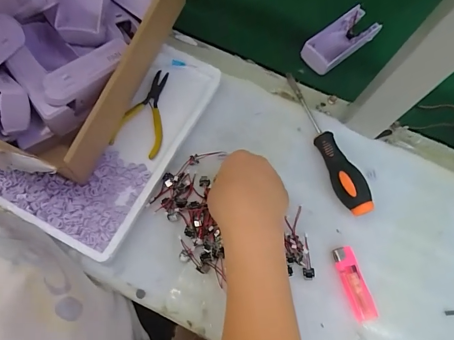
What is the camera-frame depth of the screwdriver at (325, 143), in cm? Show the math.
Edges: (286, 77), (373, 208)
Real size across the line of sight ≈ 19.0 cm
Size in the image = √((373 - 286)² + (208 - 77)²) = 157 px
Focal length ≈ 340 px
Depth = focal length · real size / size in the image = 340 · 19.0 / 157 = 41.1 cm
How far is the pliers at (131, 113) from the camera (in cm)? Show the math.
Edges: (161, 70), (151, 160)
Real size across the line of sight ≈ 10.9 cm
Size in the image = √((161 - 151)² + (160 - 70)²) = 91 px
Depth = focal length · real size / size in the image = 340 · 10.9 / 91 = 40.7 cm
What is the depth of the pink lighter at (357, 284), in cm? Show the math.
Edges: (339, 247), (368, 321)
Real size across the line of sight ≈ 8.8 cm
Size in the image = √((368 - 339)² + (321 - 247)²) = 79 px
Depth = focal length · real size / size in the image = 340 · 8.8 / 79 = 37.9 cm
